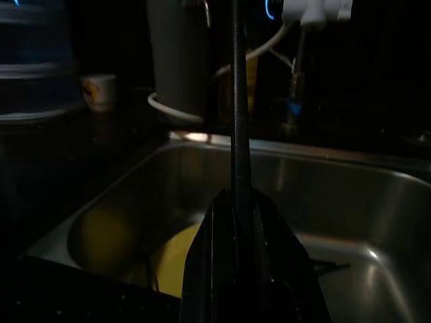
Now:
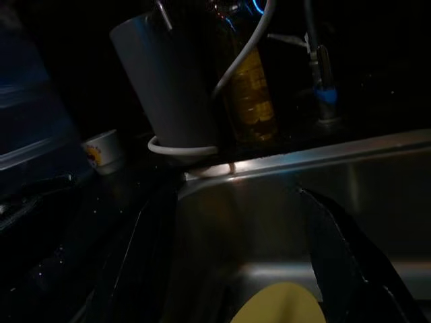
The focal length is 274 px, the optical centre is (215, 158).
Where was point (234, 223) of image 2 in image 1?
[198, 180]
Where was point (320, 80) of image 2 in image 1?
[293, 95]
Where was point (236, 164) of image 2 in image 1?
[213, 136]
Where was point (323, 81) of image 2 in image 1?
[295, 96]
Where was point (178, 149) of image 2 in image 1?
[174, 111]
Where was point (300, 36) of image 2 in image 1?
[290, 59]
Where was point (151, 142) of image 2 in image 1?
[151, 97]
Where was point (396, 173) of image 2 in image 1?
[320, 175]
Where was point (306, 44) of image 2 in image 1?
[292, 65]
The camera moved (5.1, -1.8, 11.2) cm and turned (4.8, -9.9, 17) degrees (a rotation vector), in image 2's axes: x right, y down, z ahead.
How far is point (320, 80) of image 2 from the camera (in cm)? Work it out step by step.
Match in image 1: (293, 95)
Lens distortion: small
Corrected for the turn = (293, 95) rotated by (-4.8, 9.9, -17) degrees = (325, 88)
Shift in y = 88 − 80 = 8 px, too small to triangulate
Estimated depth ≈ 36.6 cm
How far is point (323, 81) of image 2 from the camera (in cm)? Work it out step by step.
Match in image 1: (295, 96)
Lens distortion: small
Corrected for the turn = (295, 96) rotated by (-4.8, 9.9, -17) degrees = (327, 88)
Shift in y = 88 − 81 = 7 px, too small to triangulate
Estimated depth ≈ 34.6 cm
